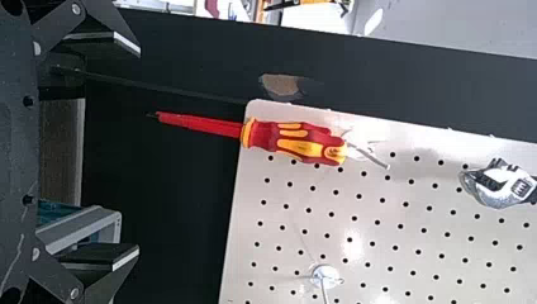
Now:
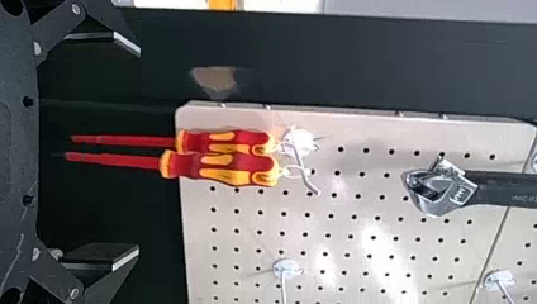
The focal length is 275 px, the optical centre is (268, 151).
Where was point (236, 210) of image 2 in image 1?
[286, 205]
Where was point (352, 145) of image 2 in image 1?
[404, 151]
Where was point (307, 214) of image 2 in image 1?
[353, 218]
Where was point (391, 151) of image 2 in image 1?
[441, 162]
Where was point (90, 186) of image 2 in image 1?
[146, 172]
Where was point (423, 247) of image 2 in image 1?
[470, 270]
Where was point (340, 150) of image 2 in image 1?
[391, 155]
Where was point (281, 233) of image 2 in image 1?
[326, 236]
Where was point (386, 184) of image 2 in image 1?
[434, 195]
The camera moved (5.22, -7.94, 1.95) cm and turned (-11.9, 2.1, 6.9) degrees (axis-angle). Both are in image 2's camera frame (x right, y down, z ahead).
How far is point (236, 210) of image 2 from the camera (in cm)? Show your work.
Same point in image 1: (286, 205)
Lens distortion: small
With the camera's turn undone = (286, 205) rotated by (11.9, -2.1, -6.9) degrees = (278, 145)
Disparity in y = 145 - 210 = -65 px
Pixels from centre = 145 - 151 = -6 px
Depth = (focal length × move down - pixels from centre × move ahead) / disparity = (275 × (-7.94) - (-6) × 1.95) / (-65) = (-2183.5 - (-11.7)) / (-65) = -2171.8 / (-65) = 33.4 cm
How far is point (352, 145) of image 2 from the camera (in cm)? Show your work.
Same point in image 1: (404, 151)
Lens distortion: small
With the camera's turn undone = (404, 151) rotated by (11.9, -2.1, -6.9) degrees = (391, 78)
Disparity in y = 78 - 145 = -67 px
Pixels from centre = 78 - 151 = -73 px
Depth = (focal length × move down - pixels from centre × move ahead) / disparity = (275 × (-7.94) - (-73) × 1.95) / (-67) = (-2183.5 - (-142.35)) / (-67) = -2041.15 / (-67) = 30.5 cm
